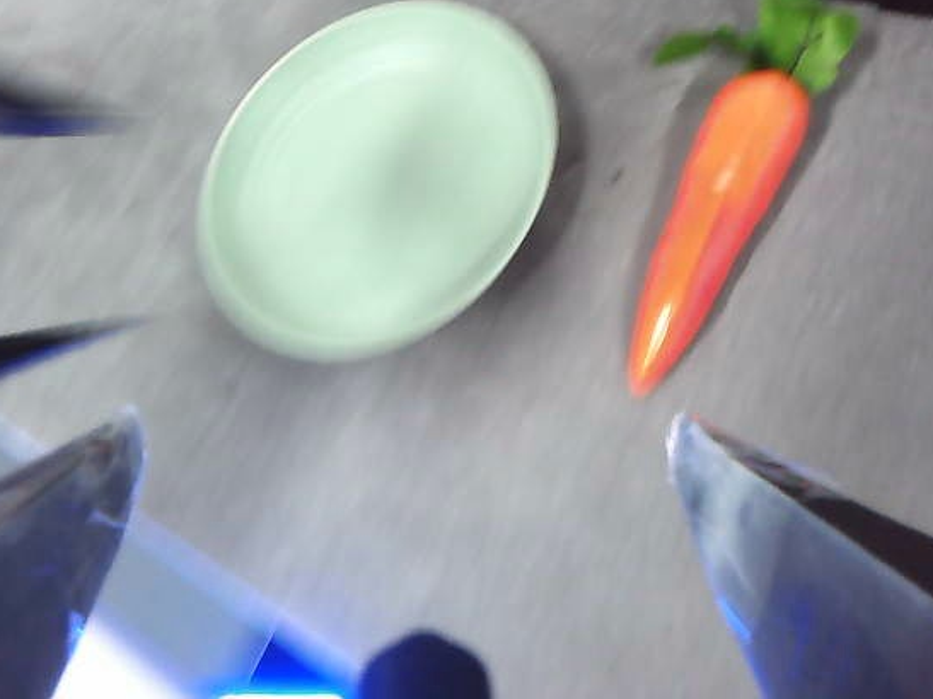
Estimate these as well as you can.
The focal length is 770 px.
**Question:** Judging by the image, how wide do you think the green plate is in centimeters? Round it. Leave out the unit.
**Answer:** 22

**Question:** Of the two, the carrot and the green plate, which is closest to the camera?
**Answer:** carrot

